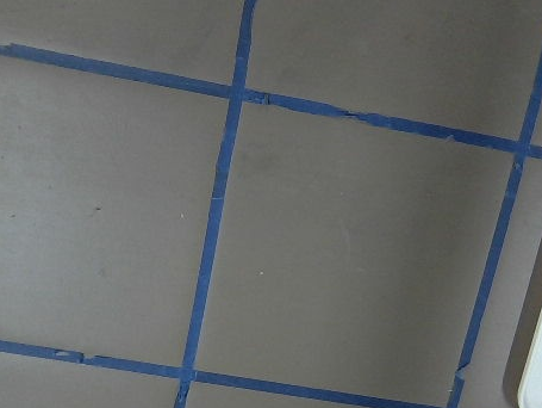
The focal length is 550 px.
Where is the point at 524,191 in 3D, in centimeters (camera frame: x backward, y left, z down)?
(-45.9, -20.9, -1.0)

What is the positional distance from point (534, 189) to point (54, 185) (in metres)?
0.389

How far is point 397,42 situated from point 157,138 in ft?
0.656

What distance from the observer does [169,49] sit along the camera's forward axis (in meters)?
0.425

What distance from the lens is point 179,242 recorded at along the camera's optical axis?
0.448 m

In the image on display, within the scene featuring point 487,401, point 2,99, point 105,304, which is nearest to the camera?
point 2,99

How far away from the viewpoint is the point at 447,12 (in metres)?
0.433

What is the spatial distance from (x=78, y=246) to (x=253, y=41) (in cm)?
21.3

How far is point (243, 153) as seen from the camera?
441 mm

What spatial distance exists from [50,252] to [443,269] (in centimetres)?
32.4

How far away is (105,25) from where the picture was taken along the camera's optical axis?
420 mm

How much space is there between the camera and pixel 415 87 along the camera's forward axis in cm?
44.1

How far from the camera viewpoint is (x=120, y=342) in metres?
0.458

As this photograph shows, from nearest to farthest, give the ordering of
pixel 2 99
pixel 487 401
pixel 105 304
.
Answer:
pixel 2 99, pixel 105 304, pixel 487 401

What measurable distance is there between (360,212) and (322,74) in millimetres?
114

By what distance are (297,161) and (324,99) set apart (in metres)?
0.053

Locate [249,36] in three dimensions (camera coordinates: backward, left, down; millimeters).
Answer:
(-427, 16, -127)

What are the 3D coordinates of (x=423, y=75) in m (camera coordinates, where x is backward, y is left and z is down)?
(-0.440, -0.119, -0.100)

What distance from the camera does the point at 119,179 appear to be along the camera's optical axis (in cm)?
43.8

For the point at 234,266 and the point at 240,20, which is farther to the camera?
the point at 234,266

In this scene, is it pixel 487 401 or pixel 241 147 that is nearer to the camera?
pixel 241 147

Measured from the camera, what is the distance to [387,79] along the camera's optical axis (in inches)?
17.26
